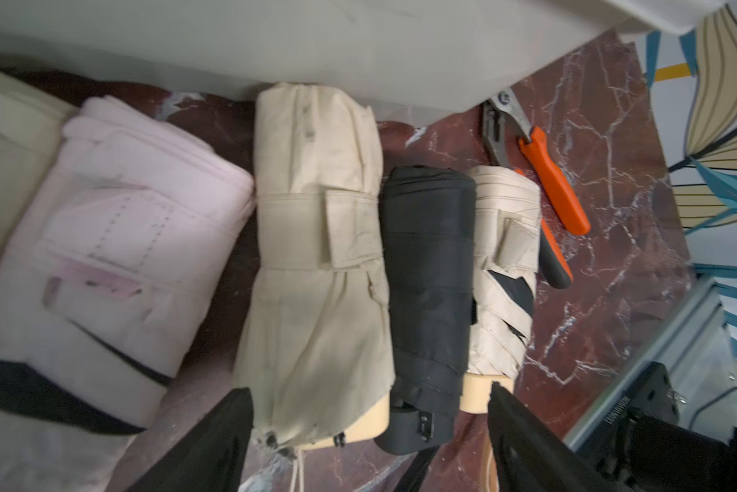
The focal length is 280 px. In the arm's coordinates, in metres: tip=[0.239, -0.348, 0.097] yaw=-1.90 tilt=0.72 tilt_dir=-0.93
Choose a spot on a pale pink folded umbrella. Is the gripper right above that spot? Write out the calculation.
Pale pink folded umbrella: pixel (110, 250)
Going straight down, the gripper lands at: (337, 371)
Gap right in the picture ≈ -0.082 m
Gap up in the picture ≈ 0.047 m
Picture right, in the arm's axes = (cos(yaw), sin(yaw)) = (cos(-1.90), sin(-1.90)) = (-0.323, -0.946)
Picture up, in the arm's axes = (-sin(yaw), cos(yaw)) = (0.946, -0.323)
Move = gap right × picture right + gap up × picture up = -0.082 × (-0.323, -0.946) + 0.047 × (0.946, -0.323) = (0.071, 0.062) m
New position = tip + move = (0.239, -0.348) + (0.071, 0.062) = (0.310, -0.286) m
Length of the move = √(0.071² + 0.062²) = 0.094 m
Lined up (within 0.02 m)? 0.094 ≥ 0.02, so no
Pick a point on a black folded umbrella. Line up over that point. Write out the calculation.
Black folded umbrella: pixel (427, 272)
Going straight down, the gripper lands at: (337, 371)
Gap right in the picture ≈ 0.057 m
Gap up in the picture ≈ 0.040 m
Picture right, in the arm's axes = (cos(yaw), sin(yaw)) = (cos(-1.90), sin(-1.90)) = (-0.323, -0.946)
Picture up, in the arm's axes = (-sin(yaw), cos(yaw)) = (0.946, -0.323)
Move = gap right × picture right + gap up × picture up = 0.057 × (-0.323, -0.946) + 0.040 × (0.946, -0.323) = (0.019, -0.067) m
New position = tip + move = (0.239, -0.348) + (0.019, -0.067) = (0.258, -0.415) m
Length of the move = √(0.019² + (-0.067)²) = 0.070 m
Lined up already (within 0.02 m)? 0.070 ≥ 0.02, so no
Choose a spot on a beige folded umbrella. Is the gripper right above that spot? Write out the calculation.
Beige folded umbrella: pixel (318, 259)
Going straight down, the gripper lands at: (337, 371)
Gap right in the picture ≈ -0.009 m
Gap up in the picture ≈ 0.045 m
Picture right, in the arm's axes = (cos(yaw), sin(yaw)) = (cos(-1.90), sin(-1.90)) = (-0.323, -0.946)
Picture up, in the arm's axes = (-sin(yaw), cos(yaw)) = (0.946, -0.323)
Move = gap right × picture right + gap up × picture up = -0.009 × (-0.323, -0.946) + 0.045 × (0.946, -0.323) = (0.045, -0.006) m
New position = tip + move = (0.239, -0.348) + (0.045, -0.006) = (0.284, -0.354) m
Length of the move = √(0.045² + (-0.006)²) = 0.045 m
Lined up (within 0.02 m)? 0.045 ≥ 0.02, so no
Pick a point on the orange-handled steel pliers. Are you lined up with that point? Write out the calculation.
Orange-handled steel pliers: pixel (548, 185)
Going straight down, the gripper lands at: (337, 371)
Gap right in the picture ≈ 0.228 m
Gap up in the picture ≈ 0.116 m
Picture right, in the arm's axes = (cos(yaw), sin(yaw)) = (cos(-1.90), sin(-1.90)) = (-0.323, -0.946)
Picture up, in the arm's axes = (-sin(yaw), cos(yaw)) = (0.946, -0.323)
Move = gap right × picture right + gap up × picture up = 0.228 × (-0.323, -0.946) + 0.116 × (0.946, -0.323) = (0.036, -0.253) m
New position = tip + move = (0.239, -0.348) + (0.036, -0.253) = (0.275, -0.601) m
Length of the move = √(0.036² + (-0.253)²) = 0.256 m
Lined up (within 0.02 m)? 0.256 ≥ 0.02, so no
